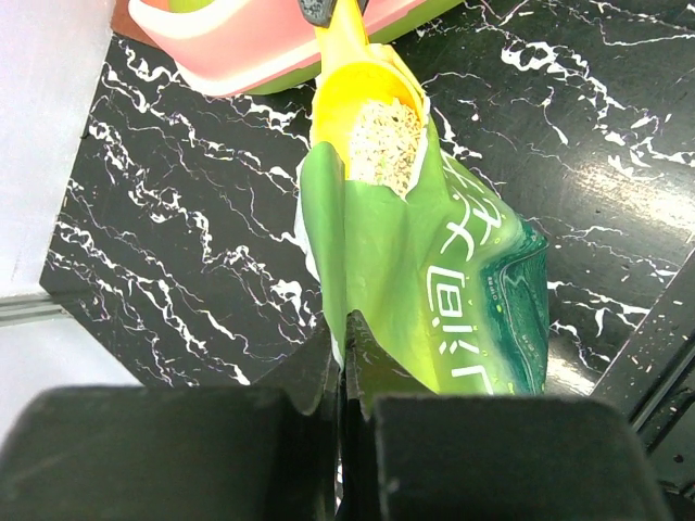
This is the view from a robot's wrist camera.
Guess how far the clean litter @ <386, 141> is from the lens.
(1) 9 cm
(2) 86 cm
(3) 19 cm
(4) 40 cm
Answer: (3) 19 cm
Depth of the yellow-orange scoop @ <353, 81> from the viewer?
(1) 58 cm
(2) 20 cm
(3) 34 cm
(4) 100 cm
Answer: (2) 20 cm
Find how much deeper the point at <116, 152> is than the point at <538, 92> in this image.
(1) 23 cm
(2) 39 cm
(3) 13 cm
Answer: (1) 23 cm
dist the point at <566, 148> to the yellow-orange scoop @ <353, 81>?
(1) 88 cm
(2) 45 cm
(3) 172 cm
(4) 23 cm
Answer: (4) 23 cm
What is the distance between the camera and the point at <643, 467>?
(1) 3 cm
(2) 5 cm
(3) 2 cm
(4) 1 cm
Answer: (1) 3 cm
